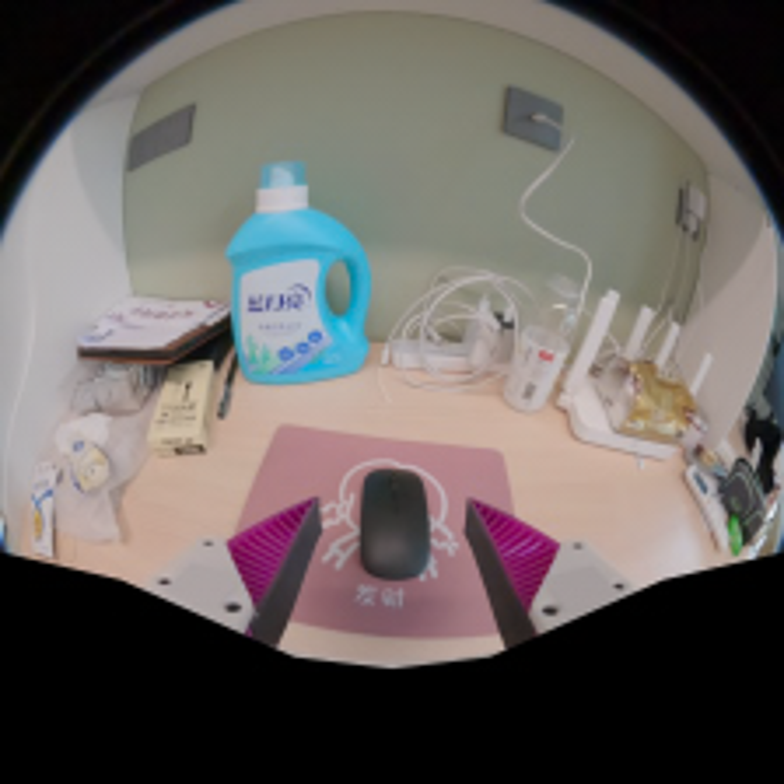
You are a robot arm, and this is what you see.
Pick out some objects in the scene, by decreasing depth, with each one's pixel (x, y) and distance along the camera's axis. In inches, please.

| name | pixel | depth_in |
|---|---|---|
| white power strip | [477, 344] | 15.9 |
| white wifi router | [582, 397] | 15.0 |
| white tube | [638, 334] | 14.1 |
| blue detergent bottle | [285, 334] | 13.7 |
| white tube | [603, 316] | 12.0 |
| beige small box | [180, 425] | 10.9 |
| black computer mouse | [393, 509] | 9.6 |
| pink mouse pad | [449, 596] | 8.2 |

